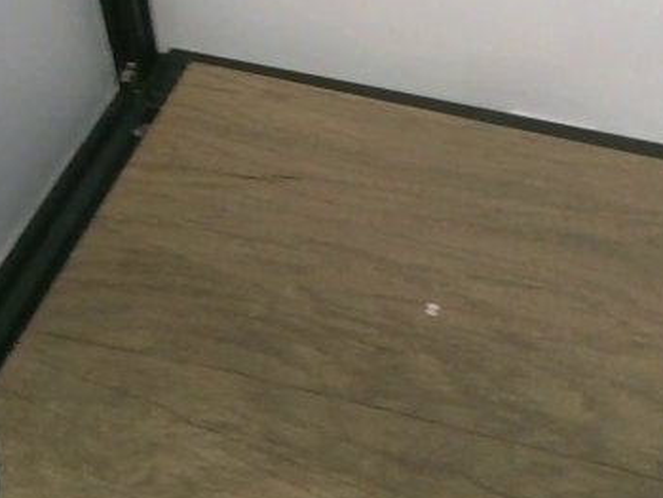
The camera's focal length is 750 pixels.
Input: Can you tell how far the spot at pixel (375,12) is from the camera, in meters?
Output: Approx. 0.515 meters
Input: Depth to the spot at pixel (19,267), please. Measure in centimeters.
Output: Approx. 48.1 centimeters
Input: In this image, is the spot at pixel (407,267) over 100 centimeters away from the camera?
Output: No
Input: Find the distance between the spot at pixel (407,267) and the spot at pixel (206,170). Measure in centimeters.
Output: Approx. 14.9 centimeters
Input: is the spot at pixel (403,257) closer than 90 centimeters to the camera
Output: Yes
